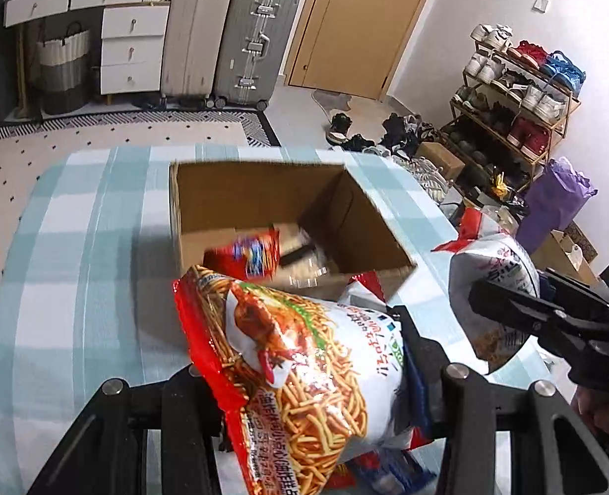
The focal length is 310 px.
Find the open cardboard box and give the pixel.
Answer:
(358, 227)

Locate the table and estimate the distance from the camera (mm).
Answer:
(70,238), 304 mm

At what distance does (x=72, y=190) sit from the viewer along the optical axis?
35.2 cm

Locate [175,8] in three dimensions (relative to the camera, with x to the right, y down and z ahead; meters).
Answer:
(-0.676, -1.163, 1.068)

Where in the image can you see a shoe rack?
[516, 109]

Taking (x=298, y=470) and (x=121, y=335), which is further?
(x=121, y=335)

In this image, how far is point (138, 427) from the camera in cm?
6.8

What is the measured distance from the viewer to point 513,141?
127.3 centimetres

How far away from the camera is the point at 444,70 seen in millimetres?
1821

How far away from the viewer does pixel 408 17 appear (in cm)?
182.3

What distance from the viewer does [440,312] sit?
38.9 centimetres

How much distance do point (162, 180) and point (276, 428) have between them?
0.43 meters

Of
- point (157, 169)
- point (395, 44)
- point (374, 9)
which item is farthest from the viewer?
point (395, 44)

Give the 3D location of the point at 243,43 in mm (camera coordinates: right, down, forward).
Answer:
(-351, -1076, 1343)

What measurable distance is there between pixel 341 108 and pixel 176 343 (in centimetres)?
209.5

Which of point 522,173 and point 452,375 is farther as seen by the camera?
point 522,173

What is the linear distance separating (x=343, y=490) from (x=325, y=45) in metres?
2.41

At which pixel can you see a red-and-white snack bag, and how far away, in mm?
(298,368), 71 mm

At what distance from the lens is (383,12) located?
5.769 ft

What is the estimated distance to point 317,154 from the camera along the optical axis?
588 millimetres
